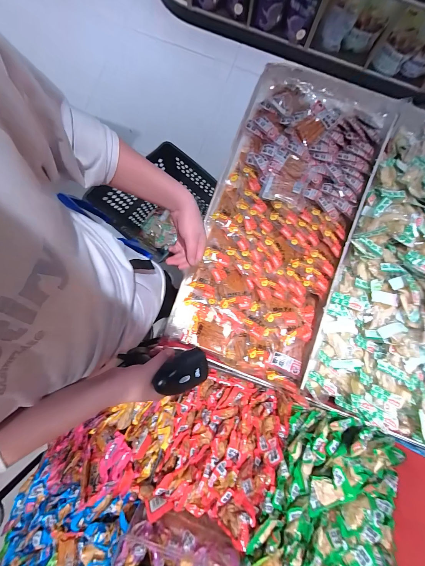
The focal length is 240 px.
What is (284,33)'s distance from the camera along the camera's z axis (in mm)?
1532

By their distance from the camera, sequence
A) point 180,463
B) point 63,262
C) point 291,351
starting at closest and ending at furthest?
point 63,262 < point 180,463 < point 291,351

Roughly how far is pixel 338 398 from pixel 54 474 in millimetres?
703

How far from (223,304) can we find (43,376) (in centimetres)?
41.3

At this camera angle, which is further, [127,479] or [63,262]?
[127,479]

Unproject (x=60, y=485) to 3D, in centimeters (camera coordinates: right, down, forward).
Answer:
(-32.3, 42.9, 50.2)

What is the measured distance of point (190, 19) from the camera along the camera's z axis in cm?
163.9

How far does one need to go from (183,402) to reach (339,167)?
76.2 centimetres

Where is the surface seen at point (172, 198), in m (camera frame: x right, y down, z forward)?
(-0.078, -0.163, 0.457)

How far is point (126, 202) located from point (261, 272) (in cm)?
83.5

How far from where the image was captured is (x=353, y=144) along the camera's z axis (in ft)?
2.24

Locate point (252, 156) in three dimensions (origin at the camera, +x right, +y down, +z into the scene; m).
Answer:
(0.118, -0.374, 0.696)

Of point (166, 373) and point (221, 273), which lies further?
point (221, 273)

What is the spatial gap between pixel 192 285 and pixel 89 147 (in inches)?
15.59

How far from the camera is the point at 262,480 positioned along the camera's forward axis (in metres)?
0.50

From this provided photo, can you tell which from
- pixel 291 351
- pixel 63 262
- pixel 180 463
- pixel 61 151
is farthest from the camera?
pixel 291 351

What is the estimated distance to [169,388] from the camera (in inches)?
14.73

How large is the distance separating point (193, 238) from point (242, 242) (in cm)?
21.8

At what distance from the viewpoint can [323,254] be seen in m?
0.64

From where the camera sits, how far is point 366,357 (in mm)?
658

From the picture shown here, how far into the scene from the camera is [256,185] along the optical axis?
67.5 cm

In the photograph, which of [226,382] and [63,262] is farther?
[226,382]

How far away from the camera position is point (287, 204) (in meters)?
0.65
